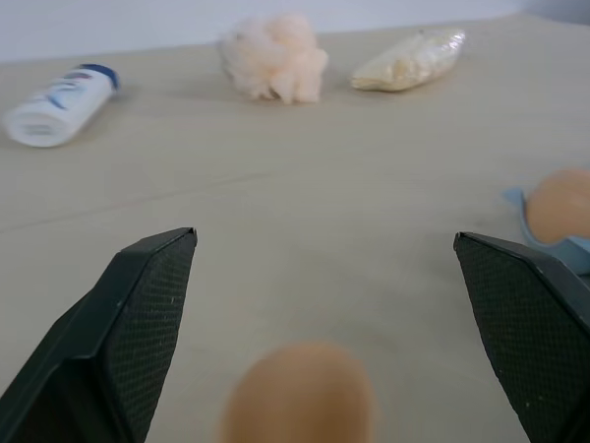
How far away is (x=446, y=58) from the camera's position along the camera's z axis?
0.410 metres

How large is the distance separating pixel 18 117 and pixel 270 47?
205mm

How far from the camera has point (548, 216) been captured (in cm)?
17.1

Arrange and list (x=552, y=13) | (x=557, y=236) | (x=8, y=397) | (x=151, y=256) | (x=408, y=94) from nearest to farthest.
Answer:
(x=8, y=397), (x=151, y=256), (x=557, y=236), (x=408, y=94), (x=552, y=13)

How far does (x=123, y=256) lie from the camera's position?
0.075m

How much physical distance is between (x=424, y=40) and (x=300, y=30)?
151 millimetres

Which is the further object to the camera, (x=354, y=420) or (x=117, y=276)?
(x=354, y=420)

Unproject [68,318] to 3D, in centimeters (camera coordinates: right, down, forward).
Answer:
(-3.6, 1.5, 6.2)

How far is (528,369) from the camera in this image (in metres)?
0.069

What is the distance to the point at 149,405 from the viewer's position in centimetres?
7.1

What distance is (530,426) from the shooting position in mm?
68

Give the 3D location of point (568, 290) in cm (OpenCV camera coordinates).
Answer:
(4.7, 1.2, 6.5)

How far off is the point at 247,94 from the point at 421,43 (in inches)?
7.70

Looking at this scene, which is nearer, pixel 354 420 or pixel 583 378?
pixel 583 378

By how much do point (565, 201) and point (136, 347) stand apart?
0.179m

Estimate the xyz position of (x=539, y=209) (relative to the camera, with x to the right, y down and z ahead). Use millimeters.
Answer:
(113, -6, 176)

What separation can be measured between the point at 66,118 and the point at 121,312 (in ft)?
0.934

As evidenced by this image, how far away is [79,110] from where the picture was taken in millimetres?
302

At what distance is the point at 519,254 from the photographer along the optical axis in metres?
0.075

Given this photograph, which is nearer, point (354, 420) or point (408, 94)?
point (354, 420)

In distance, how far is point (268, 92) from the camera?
14.37 inches

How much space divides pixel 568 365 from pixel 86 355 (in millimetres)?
74

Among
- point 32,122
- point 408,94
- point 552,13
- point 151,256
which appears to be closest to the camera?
point 151,256
